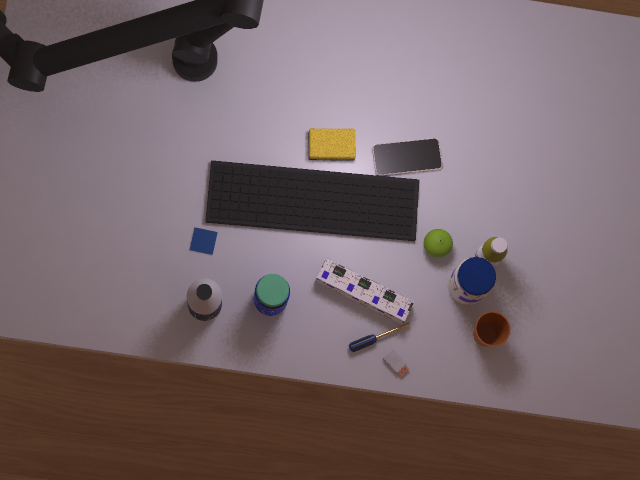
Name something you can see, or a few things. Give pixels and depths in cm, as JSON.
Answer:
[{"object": "keyboard", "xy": [312, 200], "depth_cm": 283.4}, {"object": "screwdriver", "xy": [371, 339], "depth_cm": 278.2}]

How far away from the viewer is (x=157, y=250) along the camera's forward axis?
280.6cm

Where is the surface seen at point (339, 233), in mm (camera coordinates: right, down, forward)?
(40, -13, 2829)

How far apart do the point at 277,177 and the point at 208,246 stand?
0.660 ft

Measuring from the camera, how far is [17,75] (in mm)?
2622

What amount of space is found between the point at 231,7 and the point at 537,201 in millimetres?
810

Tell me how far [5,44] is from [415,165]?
86.4 cm

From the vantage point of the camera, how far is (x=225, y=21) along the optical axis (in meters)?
2.53

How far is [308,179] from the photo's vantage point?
284.2 cm

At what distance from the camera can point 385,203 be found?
9.330ft

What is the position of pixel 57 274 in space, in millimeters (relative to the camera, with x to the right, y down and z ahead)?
(-530, 70, 2781)

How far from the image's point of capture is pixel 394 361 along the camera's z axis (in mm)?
2784

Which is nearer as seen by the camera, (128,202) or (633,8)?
(128,202)

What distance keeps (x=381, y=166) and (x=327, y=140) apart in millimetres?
125

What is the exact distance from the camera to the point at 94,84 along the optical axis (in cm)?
286.7

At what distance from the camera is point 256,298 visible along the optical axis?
270.3 cm

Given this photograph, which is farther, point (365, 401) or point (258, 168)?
point (365, 401)

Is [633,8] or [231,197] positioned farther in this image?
[633,8]
